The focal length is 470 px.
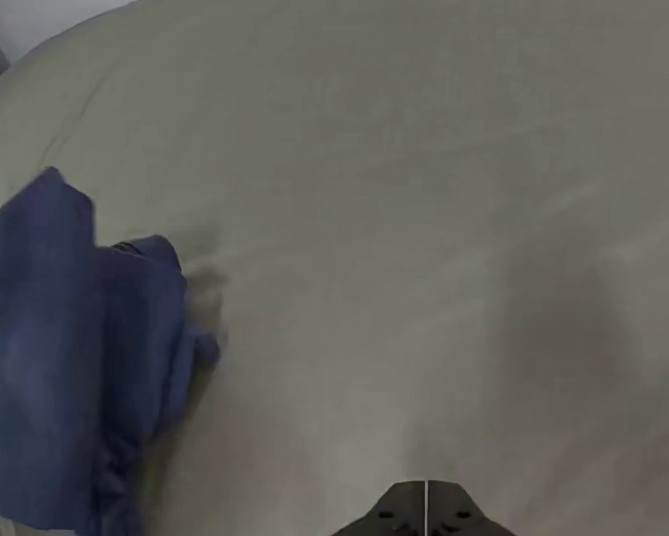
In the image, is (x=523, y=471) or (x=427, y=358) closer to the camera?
(x=523, y=471)

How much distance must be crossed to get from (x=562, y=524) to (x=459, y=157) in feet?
0.620

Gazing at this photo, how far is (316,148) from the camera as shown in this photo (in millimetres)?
293

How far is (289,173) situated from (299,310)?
10.2 cm

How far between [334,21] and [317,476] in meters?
0.410

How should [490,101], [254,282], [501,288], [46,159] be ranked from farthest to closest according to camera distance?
[46,159], [490,101], [254,282], [501,288]

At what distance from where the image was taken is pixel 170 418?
0.673 ft

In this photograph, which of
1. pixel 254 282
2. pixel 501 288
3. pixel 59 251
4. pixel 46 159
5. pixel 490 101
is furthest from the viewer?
pixel 46 159

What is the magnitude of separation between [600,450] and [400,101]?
9.56 inches

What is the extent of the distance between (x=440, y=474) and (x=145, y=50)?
65.8cm

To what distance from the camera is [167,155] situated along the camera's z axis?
0.359m

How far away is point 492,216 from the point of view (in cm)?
21.3

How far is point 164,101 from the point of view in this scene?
435 millimetres

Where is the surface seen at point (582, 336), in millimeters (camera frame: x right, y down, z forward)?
(96, 27, 163)

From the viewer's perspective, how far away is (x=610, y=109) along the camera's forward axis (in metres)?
0.232

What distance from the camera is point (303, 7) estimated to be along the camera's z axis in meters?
0.485

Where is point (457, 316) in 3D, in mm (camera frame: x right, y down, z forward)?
(51, 20, 189)

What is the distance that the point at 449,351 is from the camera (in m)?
0.181

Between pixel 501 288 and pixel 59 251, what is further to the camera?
pixel 501 288

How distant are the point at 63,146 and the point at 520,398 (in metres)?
0.529

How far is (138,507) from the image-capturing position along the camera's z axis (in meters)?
0.188

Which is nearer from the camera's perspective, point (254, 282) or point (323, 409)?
point (323, 409)

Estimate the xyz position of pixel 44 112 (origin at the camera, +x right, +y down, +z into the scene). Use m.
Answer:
(-0.445, -0.228, 0.610)
